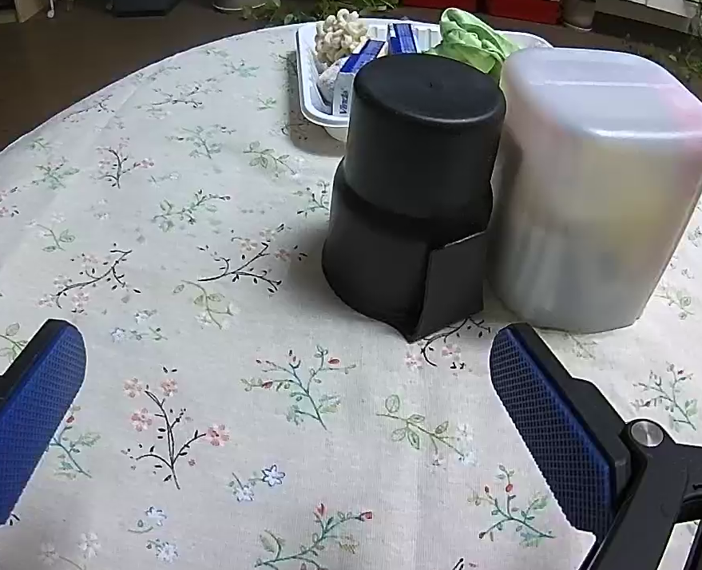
What's the camera depth reading for the spot at [390, 536]? Tell me briefly.
Answer:
About 7.3 inches.
I'd like the distance from the camera to the spot at [200, 1]. Tell me briefly.
Answer:
Looks like 70.6 inches.
Depth order question: does the spot at [160, 57] come after the spot at [698, 144] going away from the camera? Reply YES or NO.
Answer:
YES
Is the spot at [29, 76] less than 80 inches out from the lens? Reply YES or NO.
Answer:
YES
